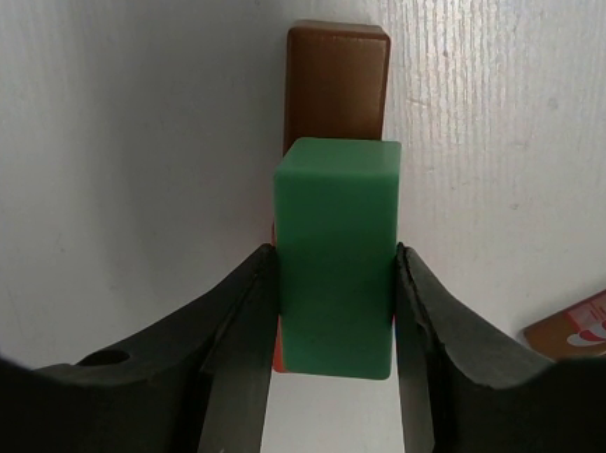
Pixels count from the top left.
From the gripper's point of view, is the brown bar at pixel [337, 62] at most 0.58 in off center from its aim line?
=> No.
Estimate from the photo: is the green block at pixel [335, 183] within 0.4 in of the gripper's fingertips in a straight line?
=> No.
